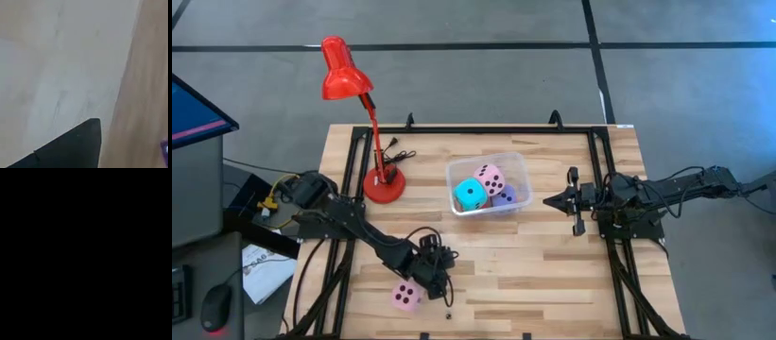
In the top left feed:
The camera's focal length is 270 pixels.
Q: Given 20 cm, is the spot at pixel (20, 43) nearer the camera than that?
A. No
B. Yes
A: B
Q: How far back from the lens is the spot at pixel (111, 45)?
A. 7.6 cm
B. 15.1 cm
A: B
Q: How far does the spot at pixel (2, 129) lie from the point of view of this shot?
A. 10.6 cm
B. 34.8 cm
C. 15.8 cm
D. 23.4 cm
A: C
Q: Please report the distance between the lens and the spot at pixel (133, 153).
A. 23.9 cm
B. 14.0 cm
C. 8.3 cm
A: B
